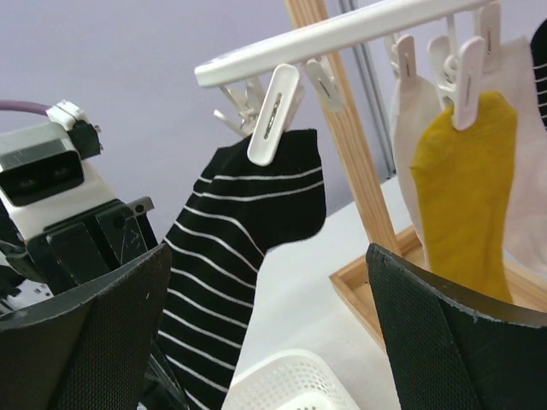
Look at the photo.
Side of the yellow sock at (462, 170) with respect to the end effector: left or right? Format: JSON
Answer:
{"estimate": "right"}
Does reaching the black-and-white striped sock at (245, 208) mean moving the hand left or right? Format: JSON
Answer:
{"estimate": "left"}
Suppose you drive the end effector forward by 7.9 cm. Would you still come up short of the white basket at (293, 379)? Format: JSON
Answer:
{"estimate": false}
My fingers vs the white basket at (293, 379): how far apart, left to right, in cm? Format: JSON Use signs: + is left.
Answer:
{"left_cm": -3.6}
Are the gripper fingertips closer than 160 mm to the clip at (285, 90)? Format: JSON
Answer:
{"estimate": true}
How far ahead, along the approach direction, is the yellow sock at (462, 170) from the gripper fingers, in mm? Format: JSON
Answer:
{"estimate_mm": 74}
